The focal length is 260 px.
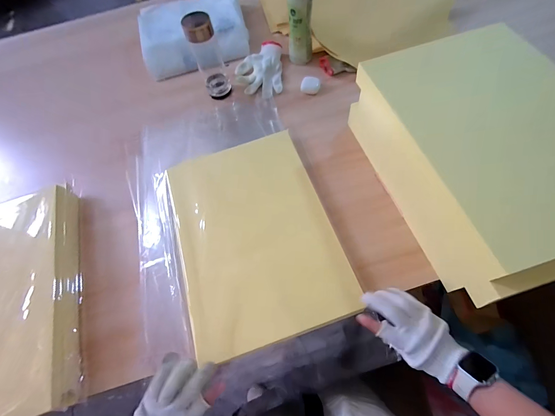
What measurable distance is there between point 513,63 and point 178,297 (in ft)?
2.395

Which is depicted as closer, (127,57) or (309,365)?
(309,365)

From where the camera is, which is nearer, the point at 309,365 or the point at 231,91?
the point at 309,365

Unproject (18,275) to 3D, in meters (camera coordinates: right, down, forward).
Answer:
(-0.531, 0.137, 0.539)

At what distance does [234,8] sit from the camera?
828mm

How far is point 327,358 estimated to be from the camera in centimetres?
46.0

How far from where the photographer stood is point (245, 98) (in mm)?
706

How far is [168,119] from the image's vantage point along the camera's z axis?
26.82 inches

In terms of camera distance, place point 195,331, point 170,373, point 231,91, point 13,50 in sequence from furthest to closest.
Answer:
1. point 13,50
2. point 231,91
3. point 195,331
4. point 170,373

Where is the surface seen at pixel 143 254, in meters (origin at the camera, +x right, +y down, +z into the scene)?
(-0.277, 0.096, 0.543)

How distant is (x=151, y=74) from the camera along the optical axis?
765 mm

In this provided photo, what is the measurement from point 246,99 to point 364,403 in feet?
2.363

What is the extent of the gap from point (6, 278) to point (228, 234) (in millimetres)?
464

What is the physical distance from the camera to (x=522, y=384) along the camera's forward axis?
0.724 metres

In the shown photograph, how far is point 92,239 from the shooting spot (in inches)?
22.46

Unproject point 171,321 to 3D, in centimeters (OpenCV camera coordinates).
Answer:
(-19.2, 20.6, 47.8)

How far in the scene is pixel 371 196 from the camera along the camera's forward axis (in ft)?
1.825

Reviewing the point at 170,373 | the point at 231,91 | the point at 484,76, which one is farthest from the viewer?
the point at 231,91

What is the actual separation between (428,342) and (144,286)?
1.649ft

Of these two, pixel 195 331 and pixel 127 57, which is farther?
pixel 127 57

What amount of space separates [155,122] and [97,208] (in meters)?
0.255

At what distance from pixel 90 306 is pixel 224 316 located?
28.1 centimetres

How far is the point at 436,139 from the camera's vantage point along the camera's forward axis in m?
0.595
